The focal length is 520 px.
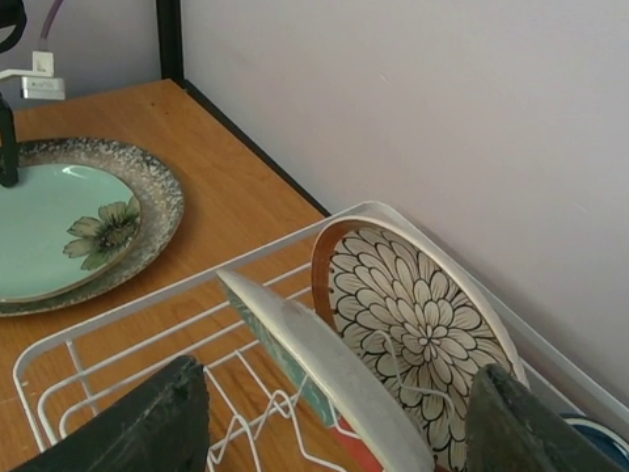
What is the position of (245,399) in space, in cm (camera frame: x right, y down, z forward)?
(-5.6, 13.4, 43.4)

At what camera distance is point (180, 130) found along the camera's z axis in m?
0.710

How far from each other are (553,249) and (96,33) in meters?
0.705

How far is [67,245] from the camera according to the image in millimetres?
514

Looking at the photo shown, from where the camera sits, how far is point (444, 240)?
1.604 feet

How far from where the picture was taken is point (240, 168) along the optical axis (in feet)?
2.176

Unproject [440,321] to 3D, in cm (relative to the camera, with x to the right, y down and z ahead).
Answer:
(8.3, 5.6, 33.8)

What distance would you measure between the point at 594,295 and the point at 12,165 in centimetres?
57.4

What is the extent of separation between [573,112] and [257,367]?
0.324 metres

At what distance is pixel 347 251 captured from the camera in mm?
380

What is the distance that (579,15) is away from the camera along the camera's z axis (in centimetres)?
31.2

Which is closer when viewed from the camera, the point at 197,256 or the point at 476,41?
the point at 476,41

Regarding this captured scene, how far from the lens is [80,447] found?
0.062 metres

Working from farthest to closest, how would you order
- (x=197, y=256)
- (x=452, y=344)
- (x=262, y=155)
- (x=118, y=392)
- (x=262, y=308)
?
(x=262, y=155)
(x=197, y=256)
(x=118, y=392)
(x=452, y=344)
(x=262, y=308)

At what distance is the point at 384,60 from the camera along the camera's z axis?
46.5 centimetres

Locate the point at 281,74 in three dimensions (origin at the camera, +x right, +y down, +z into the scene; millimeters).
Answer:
(-40, -196, 614)

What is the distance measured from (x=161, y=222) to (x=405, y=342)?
30.4cm

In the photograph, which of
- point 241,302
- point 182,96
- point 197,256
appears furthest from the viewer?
point 182,96

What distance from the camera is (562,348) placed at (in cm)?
42.3

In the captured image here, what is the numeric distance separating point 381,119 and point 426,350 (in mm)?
236

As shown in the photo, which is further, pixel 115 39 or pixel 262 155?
pixel 115 39

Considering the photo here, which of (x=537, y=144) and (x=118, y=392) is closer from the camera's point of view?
(x=537, y=144)

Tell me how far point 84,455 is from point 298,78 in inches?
22.32
